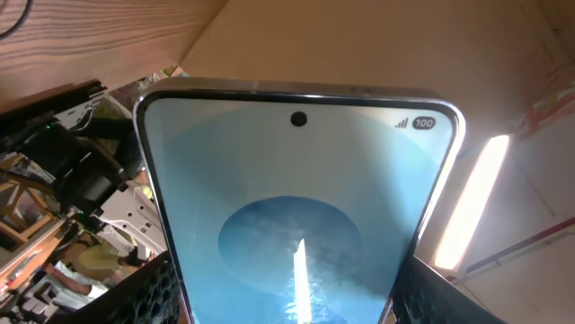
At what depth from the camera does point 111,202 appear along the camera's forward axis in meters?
0.413

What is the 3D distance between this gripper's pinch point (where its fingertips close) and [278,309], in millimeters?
15

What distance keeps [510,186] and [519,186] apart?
0.063m

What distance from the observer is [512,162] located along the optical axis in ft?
8.587

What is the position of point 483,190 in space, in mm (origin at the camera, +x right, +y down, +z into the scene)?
(1498, 210, 2210)

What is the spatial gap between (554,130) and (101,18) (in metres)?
3.318

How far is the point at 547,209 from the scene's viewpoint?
230.7cm

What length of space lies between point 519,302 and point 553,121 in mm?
1569

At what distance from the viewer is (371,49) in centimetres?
78.5

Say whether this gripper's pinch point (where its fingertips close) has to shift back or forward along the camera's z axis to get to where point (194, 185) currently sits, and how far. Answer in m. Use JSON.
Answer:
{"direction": "back", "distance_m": 0.023}

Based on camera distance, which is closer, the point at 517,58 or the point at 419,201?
the point at 419,201

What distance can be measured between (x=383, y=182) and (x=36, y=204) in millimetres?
2379

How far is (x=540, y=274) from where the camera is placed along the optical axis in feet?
7.540

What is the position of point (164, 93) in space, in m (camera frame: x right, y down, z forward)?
(-0.026, -0.015, 0.061)

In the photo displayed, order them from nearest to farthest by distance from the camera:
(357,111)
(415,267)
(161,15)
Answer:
(357,111) → (415,267) → (161,15)

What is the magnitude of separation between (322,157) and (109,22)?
46.2cm

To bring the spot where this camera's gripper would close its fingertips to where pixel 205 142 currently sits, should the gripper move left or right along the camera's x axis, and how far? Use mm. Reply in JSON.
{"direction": "left", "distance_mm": 18}

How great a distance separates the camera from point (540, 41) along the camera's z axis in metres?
0.729

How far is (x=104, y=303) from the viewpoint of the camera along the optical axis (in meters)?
0.061

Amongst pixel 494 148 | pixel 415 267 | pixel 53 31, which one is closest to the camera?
pixel 415 267

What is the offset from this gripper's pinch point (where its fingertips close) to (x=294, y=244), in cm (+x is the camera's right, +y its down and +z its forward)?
(0.3, -1.1, -1.3)

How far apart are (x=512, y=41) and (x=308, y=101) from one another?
0.929 meters

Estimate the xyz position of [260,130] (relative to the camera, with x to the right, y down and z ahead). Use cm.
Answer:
(-0.6, -0.7, 6.5)

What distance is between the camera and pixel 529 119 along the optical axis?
2.560m

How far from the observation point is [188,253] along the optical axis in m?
0.084

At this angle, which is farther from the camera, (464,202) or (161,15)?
(464,202)

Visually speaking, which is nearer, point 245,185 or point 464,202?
point 245,185
